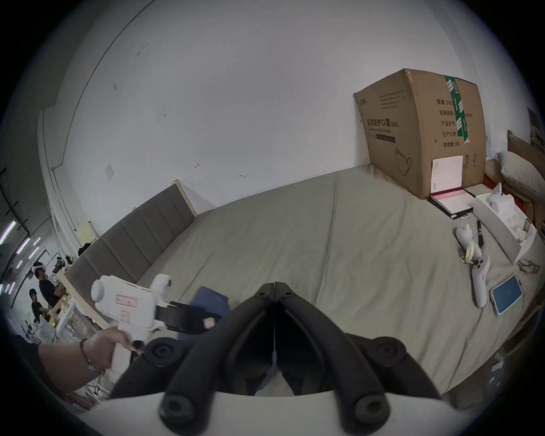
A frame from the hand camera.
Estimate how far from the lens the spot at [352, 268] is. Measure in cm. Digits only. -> 36.7
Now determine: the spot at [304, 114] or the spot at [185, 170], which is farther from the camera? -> spot at [185, 170]
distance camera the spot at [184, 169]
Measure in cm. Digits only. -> 120.3
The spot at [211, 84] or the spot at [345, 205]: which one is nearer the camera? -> spot at [345, 205]
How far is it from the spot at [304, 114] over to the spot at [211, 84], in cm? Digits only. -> 69.5
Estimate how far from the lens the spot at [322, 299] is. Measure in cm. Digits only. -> 32.8
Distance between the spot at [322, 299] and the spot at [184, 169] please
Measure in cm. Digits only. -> 137.4
